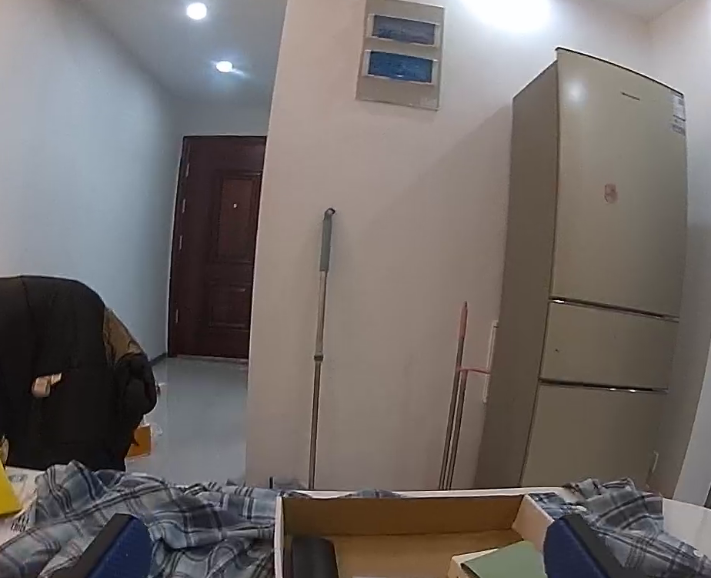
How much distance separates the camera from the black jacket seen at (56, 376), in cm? Somewhere near 120.8 cm.
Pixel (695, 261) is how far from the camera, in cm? Its depth is about 156.5 cm.
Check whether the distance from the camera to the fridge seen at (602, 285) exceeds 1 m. Yes
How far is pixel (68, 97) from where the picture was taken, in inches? Roughly 86.5 in from the viewpoint.
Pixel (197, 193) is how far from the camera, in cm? Estimated at 436.8 cm.
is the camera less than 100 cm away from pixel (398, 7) No
